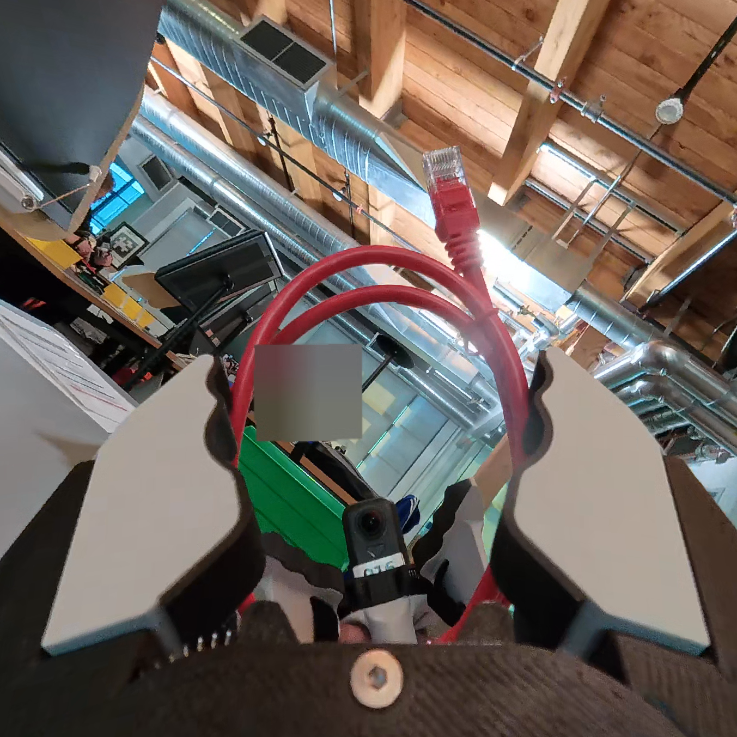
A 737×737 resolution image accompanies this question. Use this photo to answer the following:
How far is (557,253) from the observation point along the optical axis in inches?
111.34

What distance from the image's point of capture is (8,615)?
0.200 ft

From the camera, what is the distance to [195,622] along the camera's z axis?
0.066 m

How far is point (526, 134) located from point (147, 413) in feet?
10.185

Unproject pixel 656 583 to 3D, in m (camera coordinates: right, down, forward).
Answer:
(0.042, 0.031, 0.061)

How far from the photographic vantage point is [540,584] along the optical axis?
0.215 ft

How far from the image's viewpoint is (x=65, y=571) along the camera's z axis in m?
0.066

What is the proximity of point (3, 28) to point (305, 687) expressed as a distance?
473mm

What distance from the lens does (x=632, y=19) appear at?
2.197m

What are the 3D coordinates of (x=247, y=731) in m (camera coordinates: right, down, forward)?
(-0.013, 0.038, 0.045)

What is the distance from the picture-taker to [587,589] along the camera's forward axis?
61mm

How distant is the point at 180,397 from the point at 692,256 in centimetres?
313.4

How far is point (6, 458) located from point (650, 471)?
0.386m

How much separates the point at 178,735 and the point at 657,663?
0.057m

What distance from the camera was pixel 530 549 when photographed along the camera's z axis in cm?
6.7

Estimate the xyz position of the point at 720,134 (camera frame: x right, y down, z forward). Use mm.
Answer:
(1879, -1237, 2296)

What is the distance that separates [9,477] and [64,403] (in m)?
0.234

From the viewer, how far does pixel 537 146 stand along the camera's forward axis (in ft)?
9.679
